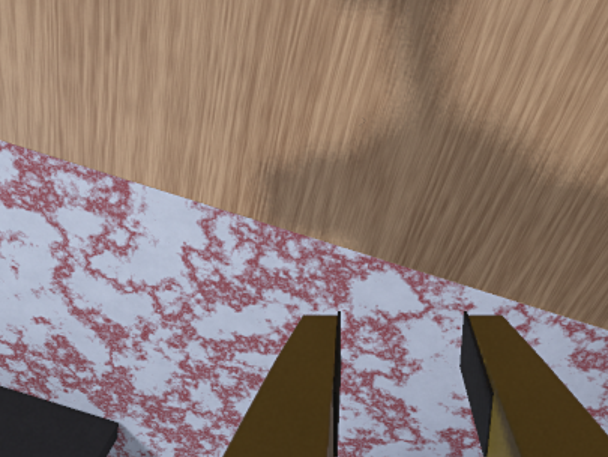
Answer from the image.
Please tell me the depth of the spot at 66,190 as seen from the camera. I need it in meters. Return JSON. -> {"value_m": 1.35}
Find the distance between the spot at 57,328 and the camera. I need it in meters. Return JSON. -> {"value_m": 1.63}
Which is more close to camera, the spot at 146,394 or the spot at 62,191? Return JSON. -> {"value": "spot at 62,191"}
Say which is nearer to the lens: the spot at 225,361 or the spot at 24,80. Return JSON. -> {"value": "spot at 24,80"}
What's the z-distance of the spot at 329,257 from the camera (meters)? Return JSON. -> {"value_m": 1.28}
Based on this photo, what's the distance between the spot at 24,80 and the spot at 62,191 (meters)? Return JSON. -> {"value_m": 1.17}
